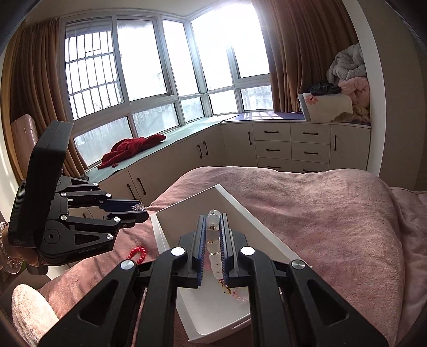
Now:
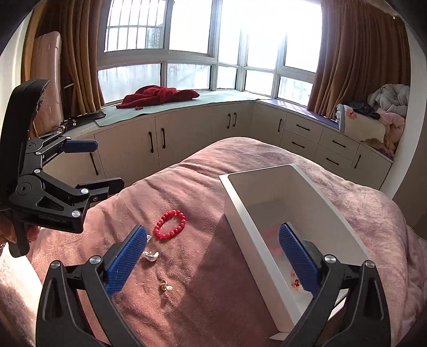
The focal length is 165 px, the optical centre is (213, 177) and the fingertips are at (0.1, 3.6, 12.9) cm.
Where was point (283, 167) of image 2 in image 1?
[207, 191]
